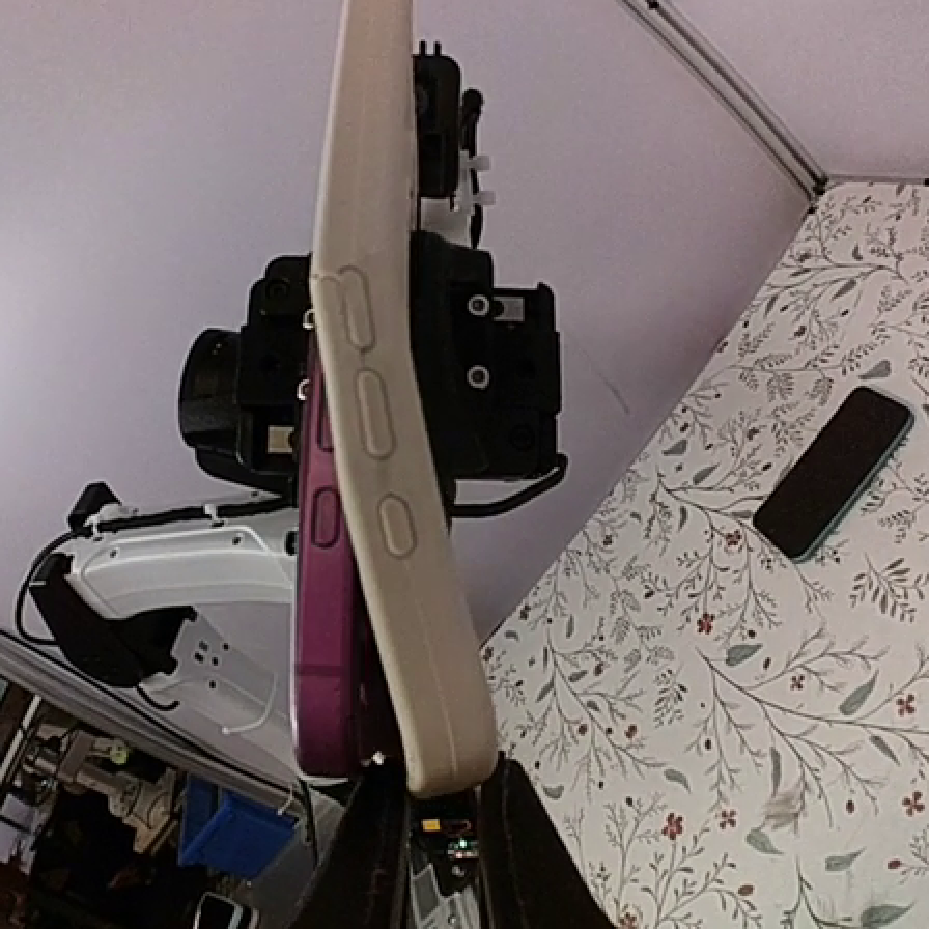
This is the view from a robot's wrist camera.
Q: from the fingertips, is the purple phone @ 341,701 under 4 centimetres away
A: Yes.
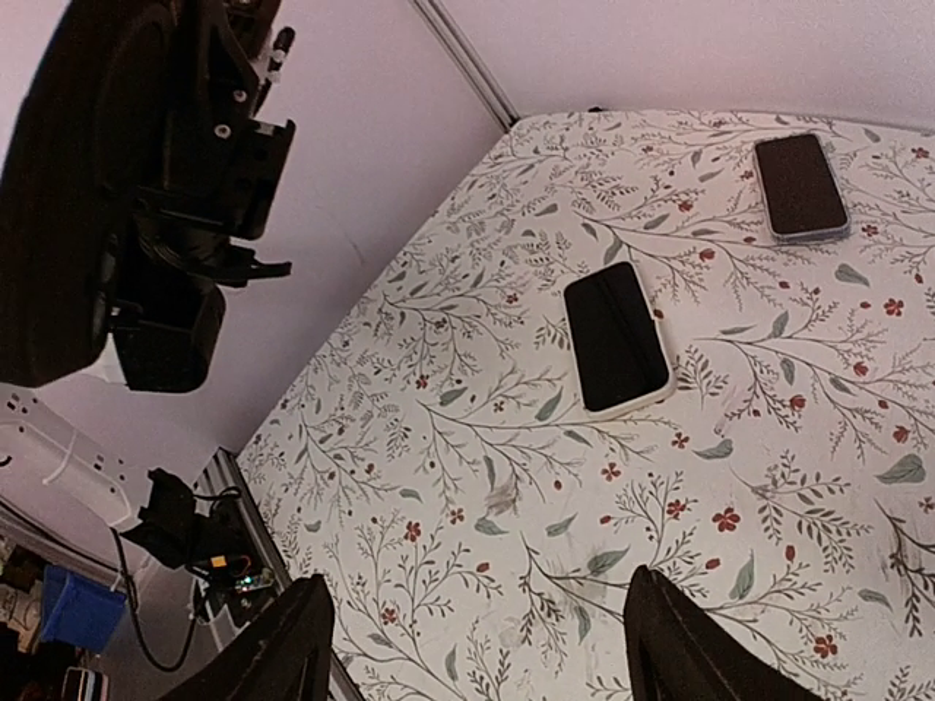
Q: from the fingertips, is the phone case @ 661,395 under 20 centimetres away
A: No.
